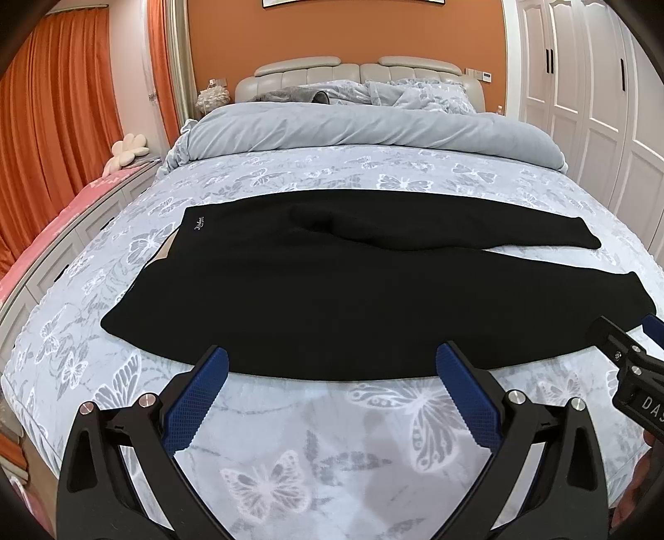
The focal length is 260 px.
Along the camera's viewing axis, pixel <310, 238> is thirty-four centimetres out.
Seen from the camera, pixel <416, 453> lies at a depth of fifteen centimetres.
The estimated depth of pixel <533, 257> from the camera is thirty-one centimetres.
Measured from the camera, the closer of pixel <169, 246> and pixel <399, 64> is pixel <169, 246>.
